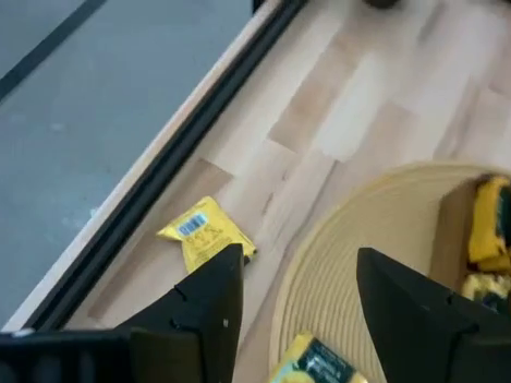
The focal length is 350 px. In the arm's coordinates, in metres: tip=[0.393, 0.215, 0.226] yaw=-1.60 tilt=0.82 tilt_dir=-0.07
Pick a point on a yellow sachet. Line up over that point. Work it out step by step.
Yellow sachet: at (203, 231)
Where the gripper would land: (276, 334)
Offset right in the picture ≈ -0.067 m
Offset up in the picture ≈ 0.085 m
Picture right, in the arm's axes = (cos(yaw), sin(yaw)) = (cos(-1.60), sin(-1.60)) = (-0.029, -1.000)
Picture up, in the arm's axes = (-sin(yaw), cos(yaw)) = (1.000, -0.029)
Move = offset right * picture right + offset up * picture up = -0.067 * (-0.029, -1.000) + 0.085 * (1.000, -0.029) = (0.087, 0.065) m
New position = tip + move = (0.393, 0.215) + (0.087, 0.065) = (0.480, 0.280) m
Length of the move = sqrt(0.087^2 + 0.065^2) = 0.109 m
Lined up to begin with (within 0.02 m)? 0.109 >= 0.02, so no
